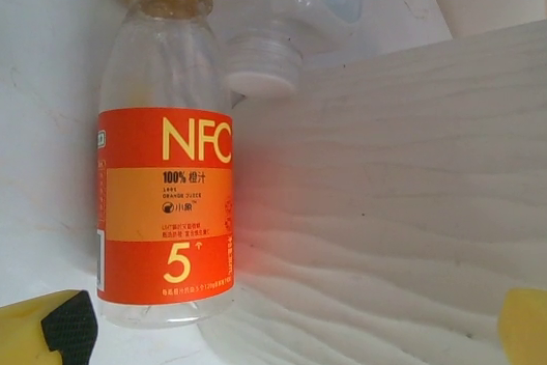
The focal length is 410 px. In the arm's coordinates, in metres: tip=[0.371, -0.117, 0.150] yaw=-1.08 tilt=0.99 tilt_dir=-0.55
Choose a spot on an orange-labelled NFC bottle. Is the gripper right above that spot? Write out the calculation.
Orange-labelled NFC bottle: at (165, 204)
Where the gripper would land: (86, 250)
Error right in the image ≈ 0.018 m
Error up in the image ≈ 0.017 m
Image right, in the arm's axes = (cos(yaw), sin(yaw)) = (cos(-1.08), sin(-1.08)) = (0.471, -0.882)
Image up, in the arm's axes = (-sin(yaw), cos(yaw)) = (0.882, 0.471)
Move = error right · image right + error up · image up = 0.018 · (0.471, -0.882) + 0.017 · (0.882, 0.471) = (0.023, -0.008) m
Goal = tip + move = (0.371, -0.117) + (0.023, -0.008) = (0.394, -0.125) m
Distance to move = √(0.023² + (-0.008)²) = 0.024 m
Lined up (within 0.02 m)? 0.024 ≥ 0.02, so no
